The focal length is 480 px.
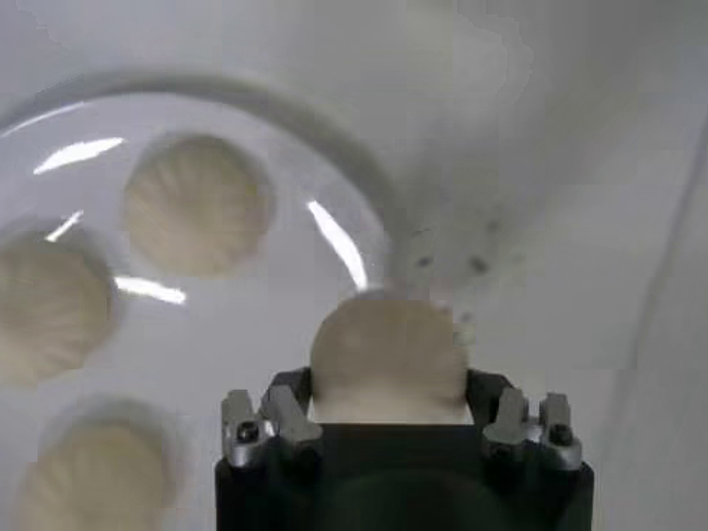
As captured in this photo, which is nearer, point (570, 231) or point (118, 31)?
point (118, 31)

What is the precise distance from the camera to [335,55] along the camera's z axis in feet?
1.144

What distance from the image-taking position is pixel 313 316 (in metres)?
0.349

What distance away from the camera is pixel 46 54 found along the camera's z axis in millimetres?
312

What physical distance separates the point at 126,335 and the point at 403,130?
0.816 feet

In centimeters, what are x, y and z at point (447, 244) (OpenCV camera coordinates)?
(7.4, -1.6, 37.3)

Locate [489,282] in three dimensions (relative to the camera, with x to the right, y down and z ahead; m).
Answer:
(0.110, 0.014, 0.381)

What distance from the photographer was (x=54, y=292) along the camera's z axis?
0.316 meters

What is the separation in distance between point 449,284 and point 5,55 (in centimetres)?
33.9

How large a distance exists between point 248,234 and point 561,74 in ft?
0.940

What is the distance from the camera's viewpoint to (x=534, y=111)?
38.9 cm

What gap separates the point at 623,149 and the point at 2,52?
0.467 metres

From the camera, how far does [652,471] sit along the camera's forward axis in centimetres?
41.7

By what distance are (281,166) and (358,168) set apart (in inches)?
2.25

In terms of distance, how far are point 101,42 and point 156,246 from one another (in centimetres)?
13.8

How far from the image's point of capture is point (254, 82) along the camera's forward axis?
1.107 feet

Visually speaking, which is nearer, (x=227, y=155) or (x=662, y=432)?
(x=227, y=155)

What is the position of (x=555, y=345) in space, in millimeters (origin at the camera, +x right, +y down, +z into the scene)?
(172, 68, 398)

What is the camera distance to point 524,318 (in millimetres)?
390

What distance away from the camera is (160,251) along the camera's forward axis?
1.075 ft

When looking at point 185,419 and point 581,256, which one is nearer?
point 185,419
